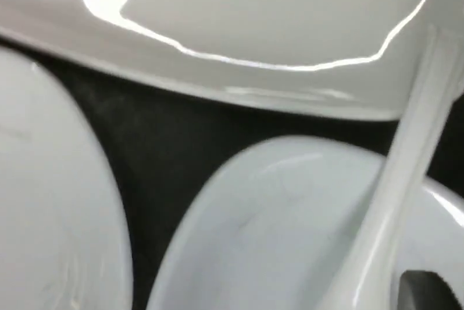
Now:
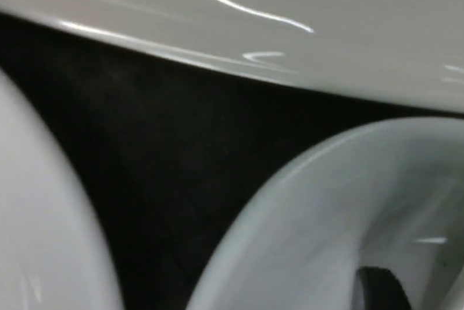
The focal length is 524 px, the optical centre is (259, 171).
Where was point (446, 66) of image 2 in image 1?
[322, 83]
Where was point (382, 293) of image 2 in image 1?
on the gripper
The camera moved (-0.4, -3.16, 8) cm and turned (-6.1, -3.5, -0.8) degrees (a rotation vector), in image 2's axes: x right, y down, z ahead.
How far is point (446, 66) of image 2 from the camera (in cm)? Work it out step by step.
Match in image 1: (322, 83)
Lens distortion: small
Corrected for the turn = (322, 83) rotated by (6.1, 3.5, 0.8) degrees = (358, 24)
Disparity in x = 358 − 446 = -88 px
Pixels from centre = 358 − 259 = 99 px
Depth = (focal length × move right − pixels from centre × move ahead) / disparity = (524 × (-0.4) − 99 × 8) / (-88) = (-209.6 − 792) / (-88) = -1001.6 / (-88) = 11.4 cm
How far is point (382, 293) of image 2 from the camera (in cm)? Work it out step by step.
Match in image 1: it moves with the camera, so can't triangulate
Estimated depth ≈ 10.3 cm
